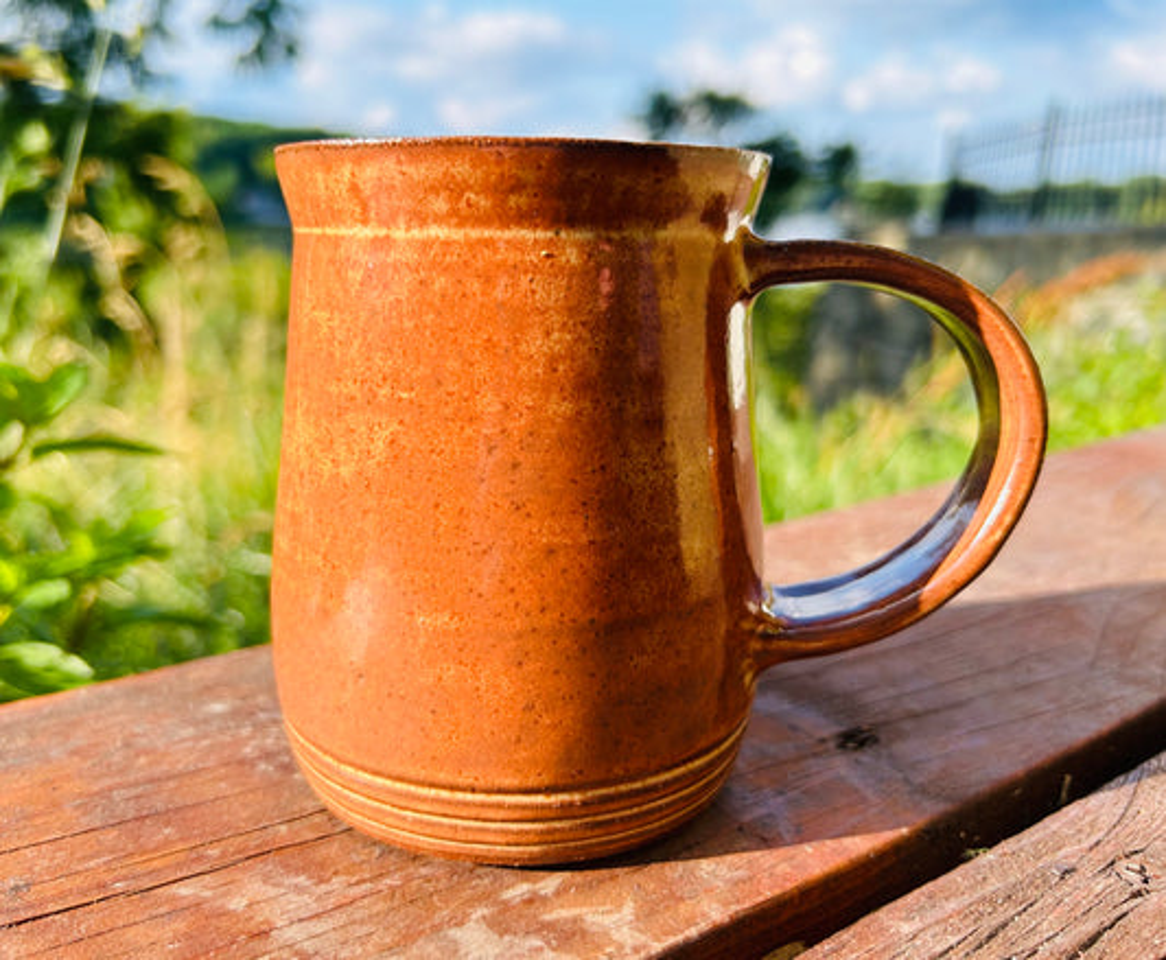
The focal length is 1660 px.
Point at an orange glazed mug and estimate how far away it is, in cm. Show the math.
Location: (561, 486)
Endpoints: (462, 853), (659, 145)
Size in pixels = sqrt((659 - 462)^2 + (853 - 145)^2) = 735 px
Physical size ≈ 12.3 cm
Depth = focal length * physical size / size in pixels = 1660 * 12.3 / 735 = 27.8 cm
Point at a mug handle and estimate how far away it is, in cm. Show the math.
Location: (970, 495)
Endpoints: (887, 635), (939, 267)
Size in pixels = sqrt((939 - 887)^2 + (635 - 267)^2) = 372 px
Physical size ≈ 6.8 cm
Depth = focal length * physical size / size in pixels = 1660 * 6.8 / 372 = 30.3 cm
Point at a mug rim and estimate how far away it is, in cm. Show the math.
Location: (515, 147)
Endpoints: (278, 147), (768, 156)
Size in pixels = sqrt((768 - 278)^2 + (156 - 147)^2) = 490 px
Physical size ≈ 7.8 cm
Depth = focal length * physical size / size in pixels = 1660 * 7.8 / 490 = 26.4 cm
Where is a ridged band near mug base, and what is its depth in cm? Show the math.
Location: (517, 810)
Endpoints: (316, 792), (705, 805)
Size in pixels = sqrt((705 - 316)^2 + (805 - 792)^2) = 389 px
Physical size ≈ 6.7 cm
Depth = focal length * physical size / size in pixels = 1660 * 6.7 / 389 = 28.6 cm
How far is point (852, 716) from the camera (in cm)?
35.1
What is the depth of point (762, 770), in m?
0.327
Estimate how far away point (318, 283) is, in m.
0.284
